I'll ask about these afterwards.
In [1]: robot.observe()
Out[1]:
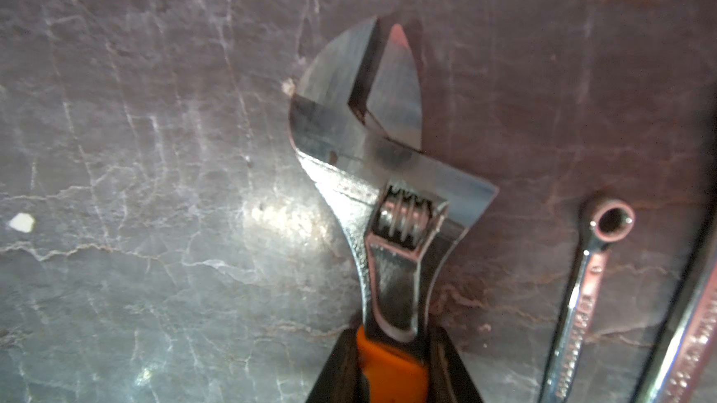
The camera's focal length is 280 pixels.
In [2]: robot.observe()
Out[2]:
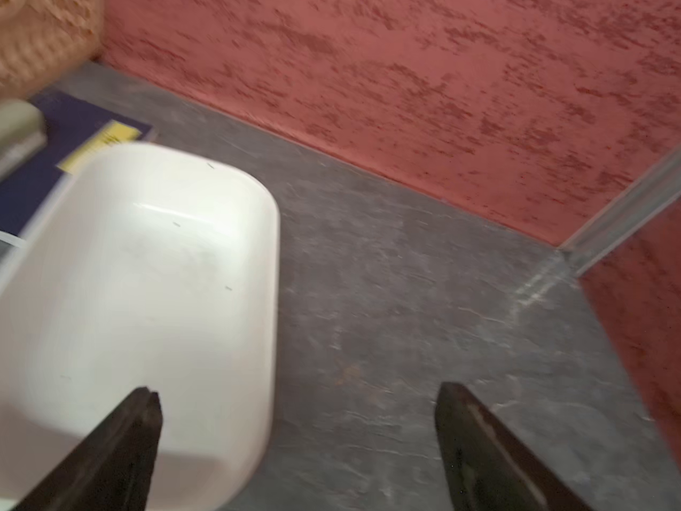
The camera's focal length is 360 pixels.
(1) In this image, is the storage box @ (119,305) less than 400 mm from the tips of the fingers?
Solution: yes
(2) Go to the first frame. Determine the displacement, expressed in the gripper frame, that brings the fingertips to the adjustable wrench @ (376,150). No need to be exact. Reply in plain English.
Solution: Go 5 mm left, 62 mm up and 12 mm forward.
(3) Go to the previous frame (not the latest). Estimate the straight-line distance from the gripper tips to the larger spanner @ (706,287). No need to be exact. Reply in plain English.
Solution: Close to 101 mm.
